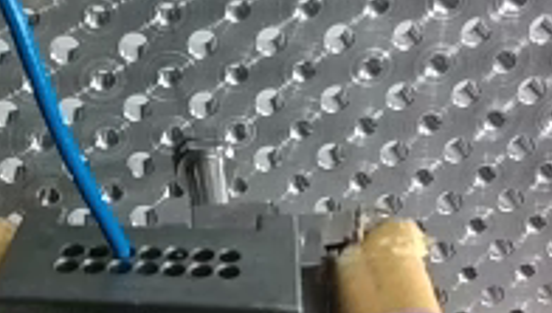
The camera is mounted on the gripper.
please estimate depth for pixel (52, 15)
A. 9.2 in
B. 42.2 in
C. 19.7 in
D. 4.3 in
A

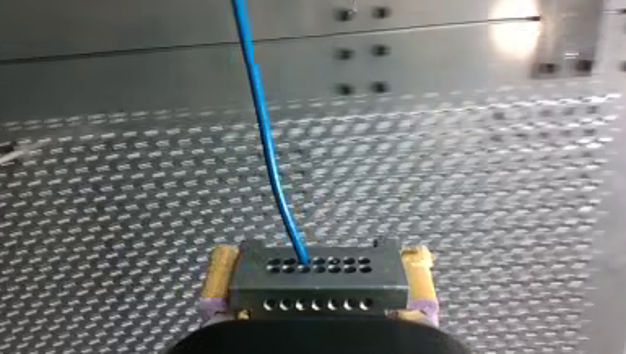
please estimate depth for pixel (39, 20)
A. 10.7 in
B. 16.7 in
B

